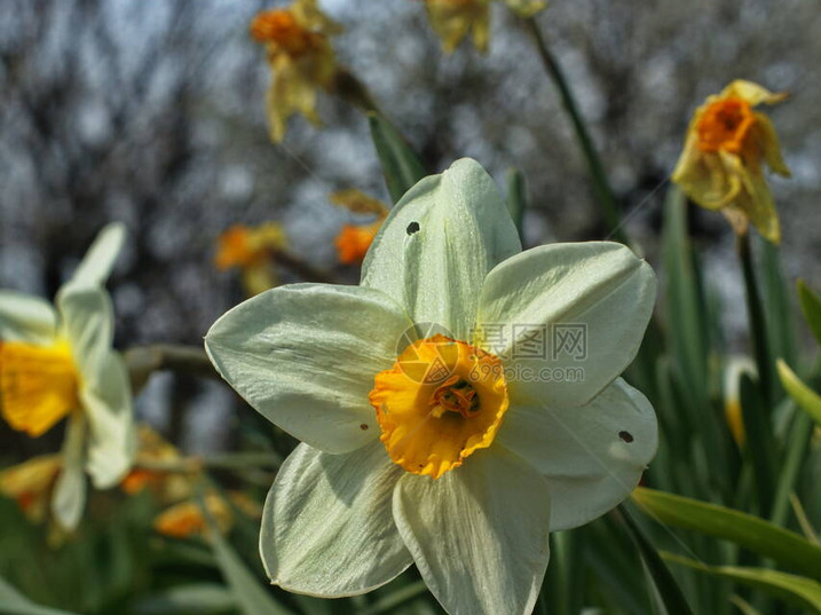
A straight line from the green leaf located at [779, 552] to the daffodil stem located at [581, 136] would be 0.154 m long.
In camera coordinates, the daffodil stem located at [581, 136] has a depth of 0.357 m.
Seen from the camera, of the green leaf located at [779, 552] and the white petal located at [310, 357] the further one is the green leaf.
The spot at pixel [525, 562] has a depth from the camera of 0.212 m.
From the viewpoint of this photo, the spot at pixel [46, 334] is 0.380 m away.
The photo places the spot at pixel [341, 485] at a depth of 0.222 m.
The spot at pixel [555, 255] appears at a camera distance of 0.212 m.
